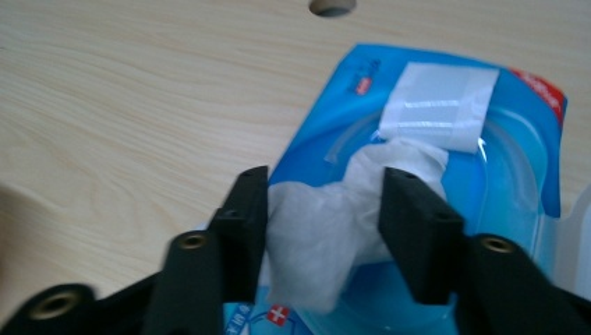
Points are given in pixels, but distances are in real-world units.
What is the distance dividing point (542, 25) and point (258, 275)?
320mm

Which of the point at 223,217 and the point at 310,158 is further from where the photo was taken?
the point at 310,158

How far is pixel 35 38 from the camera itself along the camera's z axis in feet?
1.13

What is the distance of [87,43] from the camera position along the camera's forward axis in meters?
0.33

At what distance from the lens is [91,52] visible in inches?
12.46

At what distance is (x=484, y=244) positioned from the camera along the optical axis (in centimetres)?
6.4

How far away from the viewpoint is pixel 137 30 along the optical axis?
32.9cm

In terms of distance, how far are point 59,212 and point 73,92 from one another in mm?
132

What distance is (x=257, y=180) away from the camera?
91 mm

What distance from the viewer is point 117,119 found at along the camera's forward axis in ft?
0.84

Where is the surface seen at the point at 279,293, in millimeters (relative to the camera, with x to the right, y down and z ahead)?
(-4, 36, 86)

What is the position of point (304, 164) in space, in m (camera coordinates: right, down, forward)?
(0.004, -0.002, 0.126)

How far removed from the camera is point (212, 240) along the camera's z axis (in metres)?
0.07

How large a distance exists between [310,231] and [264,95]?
0.596 ft

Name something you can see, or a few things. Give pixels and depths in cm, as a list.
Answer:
- crumpled white wipe [328, 231]: 9.0 cm

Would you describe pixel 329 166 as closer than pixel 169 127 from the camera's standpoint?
Yes

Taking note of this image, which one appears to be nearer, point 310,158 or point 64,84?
point 310,158
